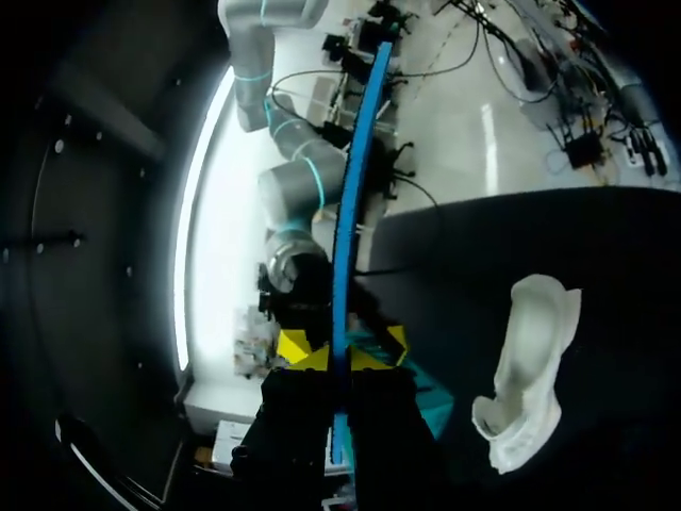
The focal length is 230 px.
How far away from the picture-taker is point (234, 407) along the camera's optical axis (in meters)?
2.632

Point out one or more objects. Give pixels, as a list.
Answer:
- insole [532, 343]

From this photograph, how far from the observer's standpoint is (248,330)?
2.968 meters

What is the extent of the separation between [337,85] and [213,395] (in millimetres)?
5423

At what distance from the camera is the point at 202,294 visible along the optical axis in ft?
9.139

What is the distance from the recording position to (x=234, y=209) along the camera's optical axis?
2759 mm

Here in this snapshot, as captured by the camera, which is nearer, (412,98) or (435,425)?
(435,425)

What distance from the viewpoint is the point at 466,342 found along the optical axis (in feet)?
1.202

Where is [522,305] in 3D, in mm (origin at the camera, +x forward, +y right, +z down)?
(192, 207, 49)

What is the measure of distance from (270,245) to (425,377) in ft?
1.403

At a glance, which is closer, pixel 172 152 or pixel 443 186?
pixel 443 186

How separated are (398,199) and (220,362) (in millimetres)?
3489

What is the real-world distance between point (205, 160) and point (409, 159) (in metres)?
2.712

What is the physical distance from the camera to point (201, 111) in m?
2.132

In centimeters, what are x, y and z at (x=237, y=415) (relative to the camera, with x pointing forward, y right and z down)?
(246.9, -153.1, 225.7)

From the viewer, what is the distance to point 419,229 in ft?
1.912

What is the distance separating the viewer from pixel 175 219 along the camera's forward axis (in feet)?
7.402

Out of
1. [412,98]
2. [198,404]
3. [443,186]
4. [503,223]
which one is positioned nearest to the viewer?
[503,223]
